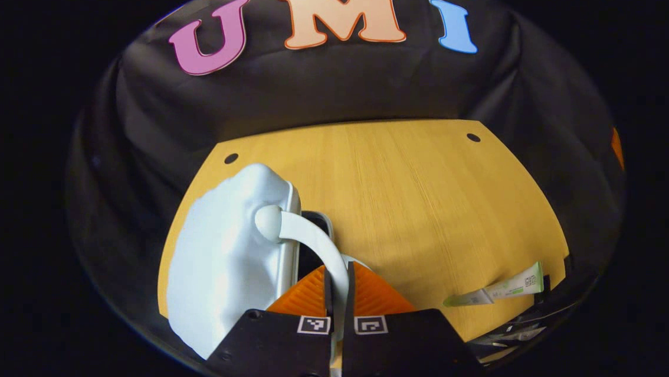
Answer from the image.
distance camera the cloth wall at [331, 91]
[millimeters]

It's about 502 millimeters away.

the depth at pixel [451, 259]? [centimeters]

Estimated at 29.9 centimeters.

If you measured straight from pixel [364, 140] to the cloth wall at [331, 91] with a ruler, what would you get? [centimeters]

It's about 20.3 centimeters.

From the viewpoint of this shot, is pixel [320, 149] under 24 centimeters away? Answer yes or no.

no

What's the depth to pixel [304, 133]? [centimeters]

About 61.4 centimeters.

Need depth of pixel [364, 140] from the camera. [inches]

I'd say 21.9 inches.

